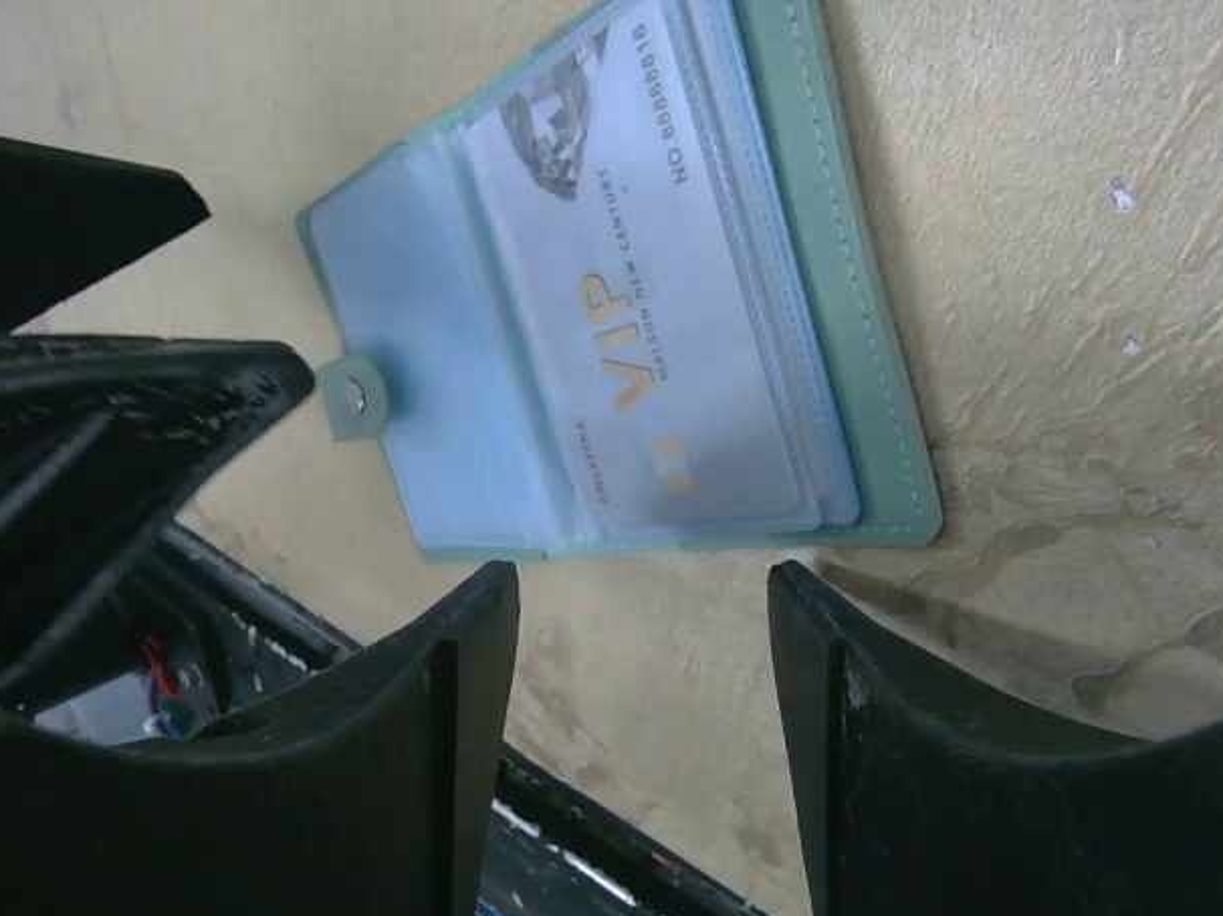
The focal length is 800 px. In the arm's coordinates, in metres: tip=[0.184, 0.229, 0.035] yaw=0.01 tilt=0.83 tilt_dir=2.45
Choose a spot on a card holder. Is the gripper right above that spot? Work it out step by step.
Card holder: pixel (592, 301)
Going straight down, the gripper lands at: (690, 551)
Offset right in the picture ≈ -0.022 m
Offset up in the picture ≈ 0.048 m
Picture right, in the arm's axes = (cos(yaw), sin(yaw)) = (cos(0.01), sin(0.01)) = (1.000, 0.010)
Picture up, in the arm's axes = (-sin(yaw), cos(yaw)) = (-0.010, 1.000)
Move = offset right · picture right + offset up · picture up = -0.022 · (1.000, 0.010) + 0.048 · (-0.010, 1.000) = (-0.022, 0.048) m
Target = tip + move = (0.184, 0.229) + (-0.022, 0.048) = (0.162, 0.277) m
Distance to move = √((-0.022)² + 0.048²) = 0.053 m
Lined up (within 0.02 m)? 0.053 ≥ 0.02, so no
